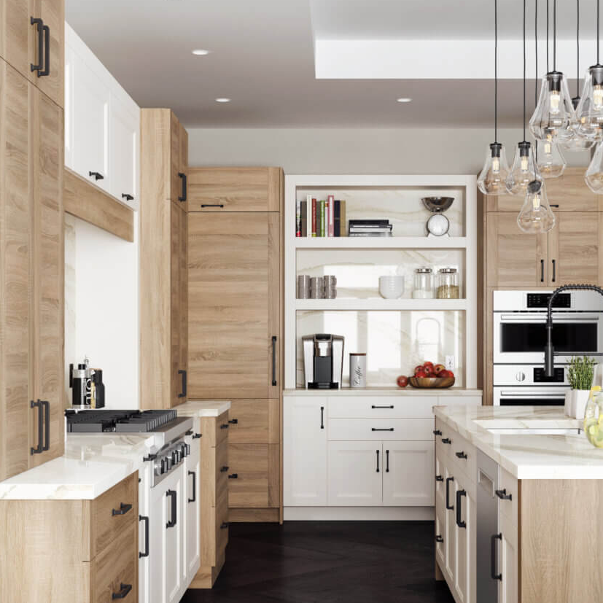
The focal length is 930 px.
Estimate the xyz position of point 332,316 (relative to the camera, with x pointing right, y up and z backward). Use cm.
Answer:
(23, -11, -683)

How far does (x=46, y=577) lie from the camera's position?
227 centimetres

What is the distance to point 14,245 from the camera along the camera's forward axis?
2.43 meters

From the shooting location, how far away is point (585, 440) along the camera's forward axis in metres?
3.21

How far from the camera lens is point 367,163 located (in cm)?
678

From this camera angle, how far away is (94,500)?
232 centimetres

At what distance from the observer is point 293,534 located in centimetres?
585

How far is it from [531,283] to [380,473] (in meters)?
1.61

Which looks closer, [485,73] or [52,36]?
[52,36]

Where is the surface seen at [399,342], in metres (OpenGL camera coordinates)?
(0.72, -0.30, -6.80)

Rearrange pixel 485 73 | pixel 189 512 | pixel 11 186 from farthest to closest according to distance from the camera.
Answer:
pixel 485 73 → pixel 189 512 → pixel 11 186

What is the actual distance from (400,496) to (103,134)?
3.33 m

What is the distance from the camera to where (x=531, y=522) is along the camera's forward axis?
255cm

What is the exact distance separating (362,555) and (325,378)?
57.4 inches

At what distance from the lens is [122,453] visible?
2869 millimetres

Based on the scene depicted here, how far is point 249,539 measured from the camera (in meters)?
5.72

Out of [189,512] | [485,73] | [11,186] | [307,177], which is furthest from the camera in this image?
[307,177]

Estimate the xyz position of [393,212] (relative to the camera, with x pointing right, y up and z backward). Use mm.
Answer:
(676, 651, -6839)

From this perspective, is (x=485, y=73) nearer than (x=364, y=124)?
Yes

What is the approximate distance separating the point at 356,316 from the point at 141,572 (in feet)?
12.4

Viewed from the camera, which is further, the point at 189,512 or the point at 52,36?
the point at 189,512

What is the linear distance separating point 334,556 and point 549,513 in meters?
2.84

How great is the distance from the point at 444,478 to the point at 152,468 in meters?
1.62
